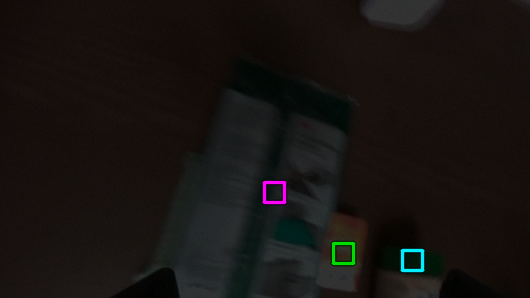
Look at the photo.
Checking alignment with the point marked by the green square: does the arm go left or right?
Right.
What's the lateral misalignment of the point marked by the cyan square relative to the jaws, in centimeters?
Right 10.6 centimeters.
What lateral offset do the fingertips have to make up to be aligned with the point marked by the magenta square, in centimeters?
Left 3.0 centimeters.
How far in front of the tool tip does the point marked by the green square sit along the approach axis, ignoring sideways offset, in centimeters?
18.8 centimeters.
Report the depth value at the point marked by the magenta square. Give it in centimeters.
30.1 centimeters.
